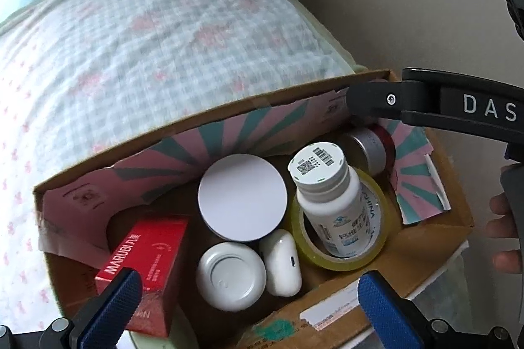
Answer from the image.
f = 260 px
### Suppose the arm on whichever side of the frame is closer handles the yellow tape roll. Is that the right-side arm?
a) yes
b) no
a) yes

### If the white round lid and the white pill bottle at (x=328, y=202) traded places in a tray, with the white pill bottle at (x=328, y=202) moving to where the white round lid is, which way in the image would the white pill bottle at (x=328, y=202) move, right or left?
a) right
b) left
b) left

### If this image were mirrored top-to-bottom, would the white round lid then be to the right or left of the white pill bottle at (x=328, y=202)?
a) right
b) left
b) left

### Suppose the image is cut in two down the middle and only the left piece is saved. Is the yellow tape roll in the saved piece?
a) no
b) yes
a) no

